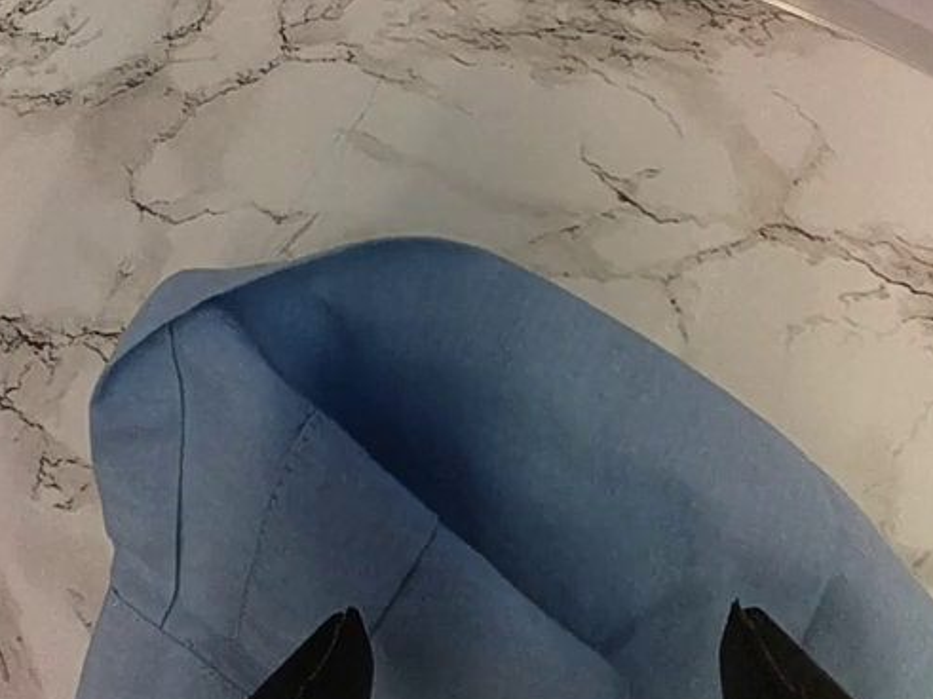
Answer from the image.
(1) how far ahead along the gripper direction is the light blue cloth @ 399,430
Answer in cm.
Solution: 5.0
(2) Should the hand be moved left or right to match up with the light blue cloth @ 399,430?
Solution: left
